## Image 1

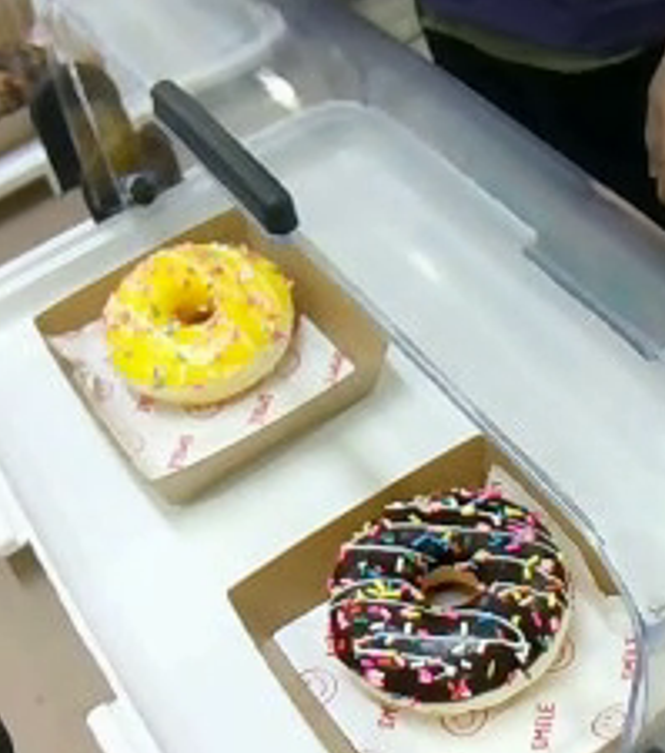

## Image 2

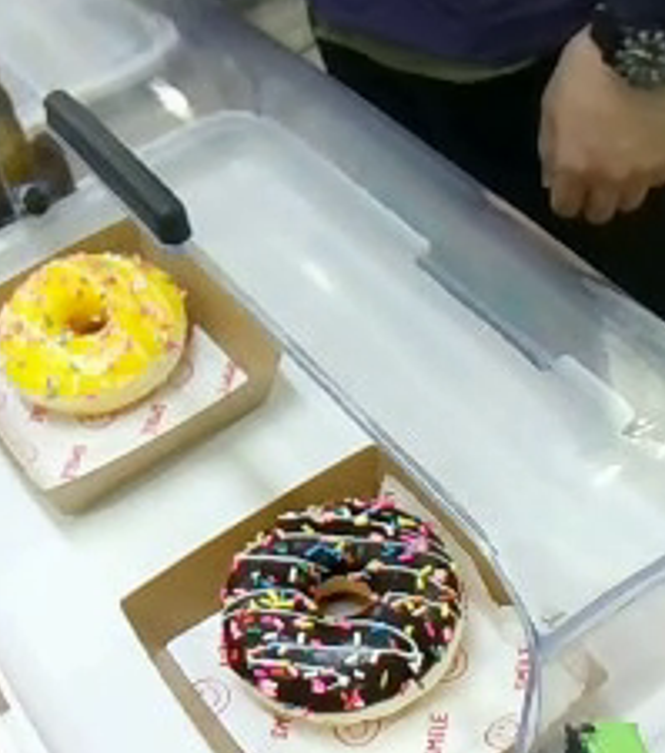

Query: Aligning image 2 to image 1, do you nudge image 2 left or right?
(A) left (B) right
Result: B
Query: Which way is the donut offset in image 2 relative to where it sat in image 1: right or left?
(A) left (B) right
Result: A
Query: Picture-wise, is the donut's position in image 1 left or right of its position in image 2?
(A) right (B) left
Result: A
